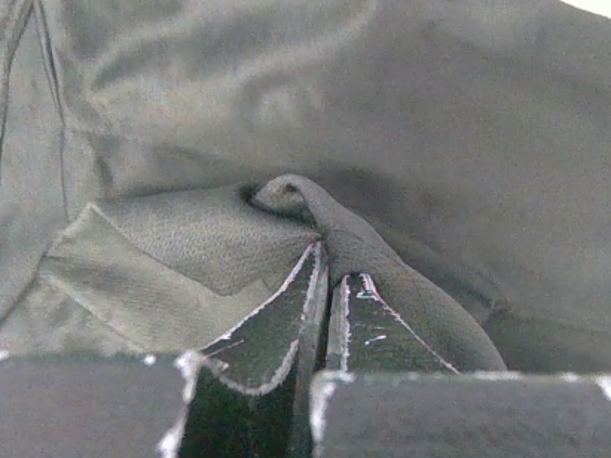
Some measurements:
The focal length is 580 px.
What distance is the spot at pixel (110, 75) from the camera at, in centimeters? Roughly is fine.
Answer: ~21 cm
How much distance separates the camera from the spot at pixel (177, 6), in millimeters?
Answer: ~199 mm
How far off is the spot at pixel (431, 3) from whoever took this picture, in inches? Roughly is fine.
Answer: ~8 in
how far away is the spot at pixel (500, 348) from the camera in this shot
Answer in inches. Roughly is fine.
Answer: ~9 in
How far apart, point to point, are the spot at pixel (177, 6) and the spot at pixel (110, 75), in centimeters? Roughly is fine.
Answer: ~3 cm
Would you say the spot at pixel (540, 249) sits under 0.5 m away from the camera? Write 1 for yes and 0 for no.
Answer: 1
